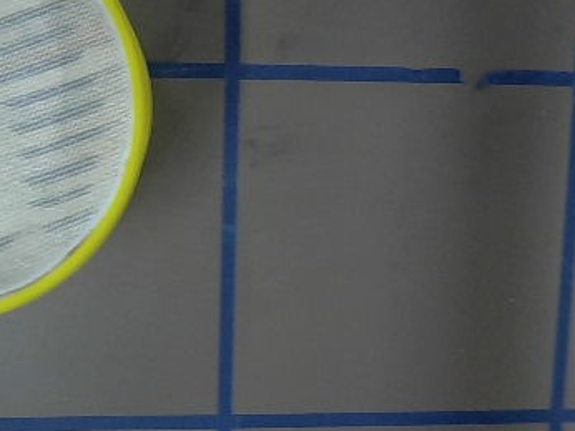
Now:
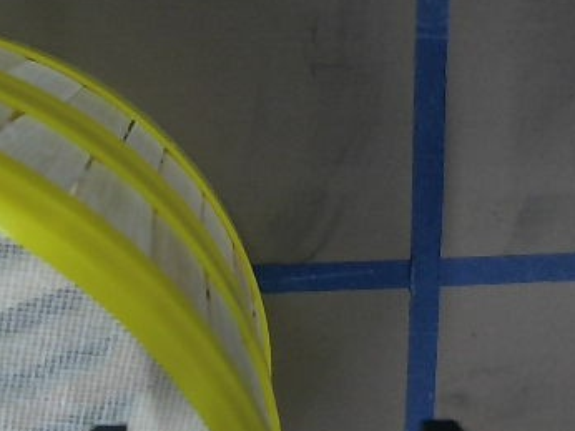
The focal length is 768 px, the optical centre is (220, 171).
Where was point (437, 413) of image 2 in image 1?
[240, 150]
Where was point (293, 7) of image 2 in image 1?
out of view
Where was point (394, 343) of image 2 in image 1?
[216, 109]
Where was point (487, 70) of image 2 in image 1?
out of view
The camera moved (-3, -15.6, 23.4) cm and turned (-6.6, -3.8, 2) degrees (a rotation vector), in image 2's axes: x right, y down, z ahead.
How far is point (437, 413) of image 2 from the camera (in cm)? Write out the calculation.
Match in image 1: (240, 150)
Lens distortion: small
Without the rotation = (240, 150) rotated by (6.6, 3.8, -2) degrees = (289, 59)
Parallax in y = 59 - 413 = -354 px
Pixels from centre = 59 - 171 = -112 px
Depth = (focal length * move down - pixels from centre * move ahead) / parallax = (768 * (-15.6) - (-112) * 23.4) / (-354) = (-11980.8 - (-2620.8)) / (-354) = -9360 / (-354) = 26.4 cm
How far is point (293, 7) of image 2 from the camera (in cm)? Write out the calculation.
Match in image 1: out of view, so can't triangulate
Depth: about 23.1 cm
